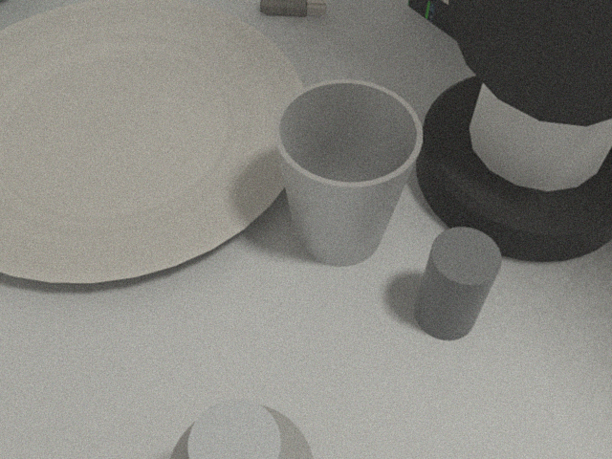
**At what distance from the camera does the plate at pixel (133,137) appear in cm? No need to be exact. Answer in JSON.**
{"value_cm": 45}

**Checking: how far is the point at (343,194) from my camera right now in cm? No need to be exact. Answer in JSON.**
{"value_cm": 32}

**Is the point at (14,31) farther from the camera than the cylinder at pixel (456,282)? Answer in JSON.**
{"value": true}

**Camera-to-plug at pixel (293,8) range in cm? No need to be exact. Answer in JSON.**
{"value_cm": 52}

